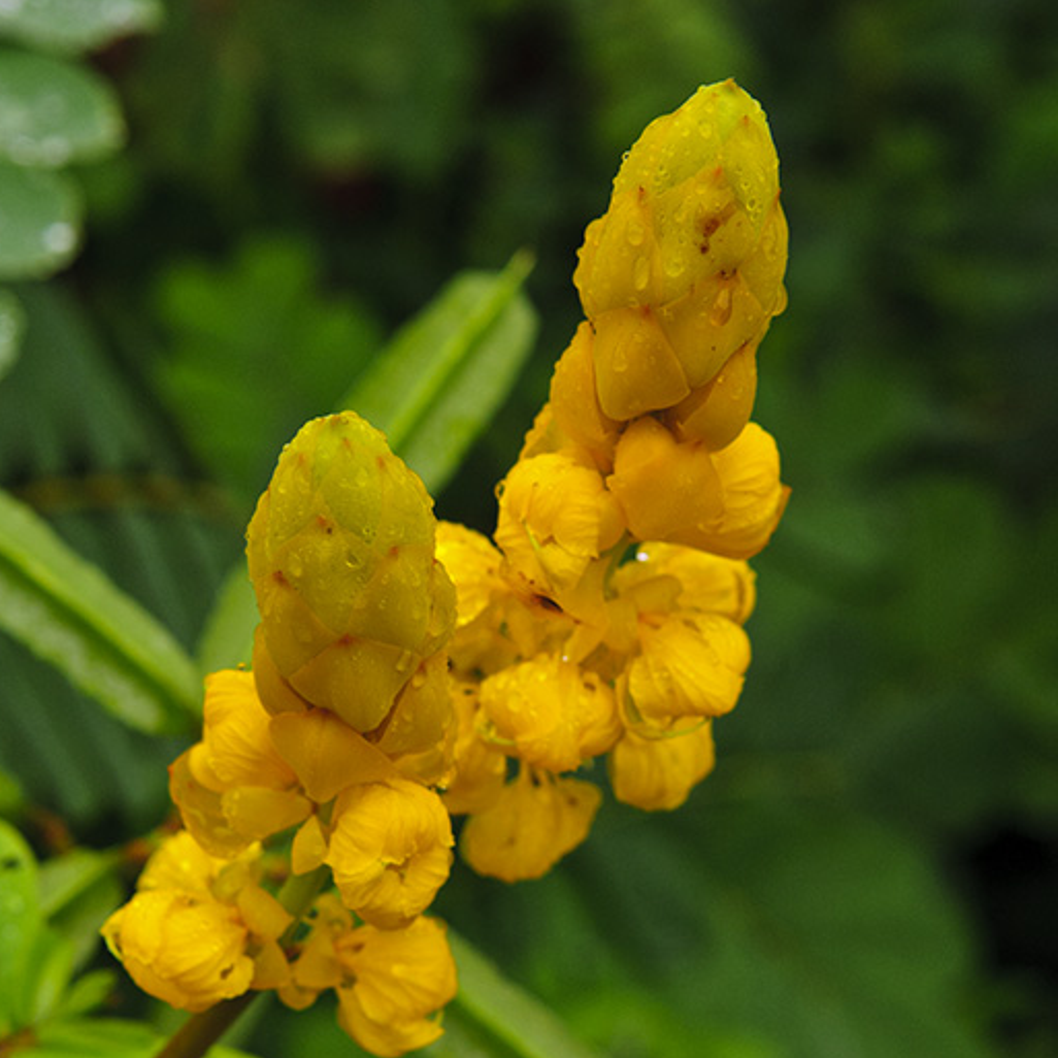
1. How far from the camera would you say the rounded yellow petal at (388, 850) is?
11.9 inches
2. How far from the camera would you say the spot at (11, 949) is?
16.4 inches
3. How far from the camera would you say the green-tipped flower bud at (683, 254) is?
11.8 inches
4. How far from the camera would you say the yellow flower bud at (347, 570) is?
11.2 inches
5. How far from the camera would you say the spot at (586, 444) is?
12.7 inches
